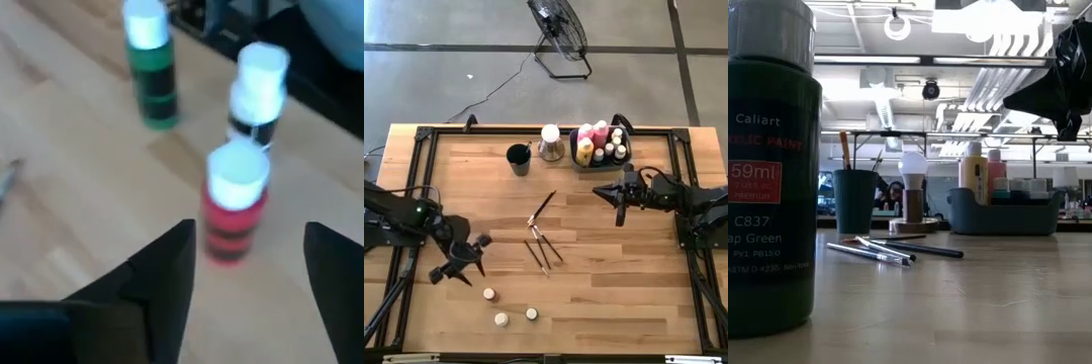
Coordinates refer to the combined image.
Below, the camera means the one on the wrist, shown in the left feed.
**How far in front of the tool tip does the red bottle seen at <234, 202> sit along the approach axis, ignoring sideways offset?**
1.6 in.

